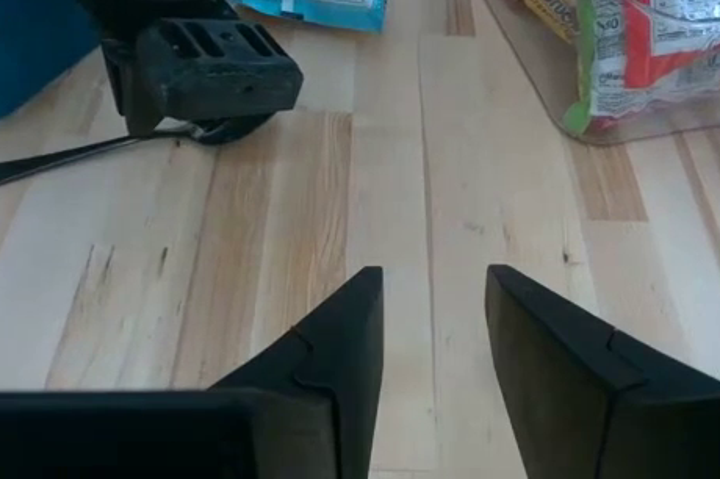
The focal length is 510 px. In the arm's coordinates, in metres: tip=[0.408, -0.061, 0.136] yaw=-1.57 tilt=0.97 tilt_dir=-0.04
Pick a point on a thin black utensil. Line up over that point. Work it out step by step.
Thin black utensil: pixel (41, 163)
Spot straight below the gripper: (399, 431)
Error right in the picture ≈ -0.205 m
Error up in the picture ≈ 0.134 m
Picture right, in the arm's axes = (cos(yaw), sin(yaw)) = (cos(-1.57), sin(-1.57)) = (0.001, -1.000)
Picture up, in the arm's axes = (-sin(yaw), cos(yaw)) = (1.000, 0.001)
Move = error right × picture right + error up × picture up = -0.205 × (0.001, -1.000) + 0.134 × (1.000, 0.001) = (0.134, 0.205) m
Goal = tip + move = (0.408, -0.061) + (0.134, 0.205) = (0.542, 0.144) m
Length of the move = √(0.134² + 0.205²) = 0.245 m
Already lined up (within 0.02 m)? 0.245 ≥ 0.02, so no
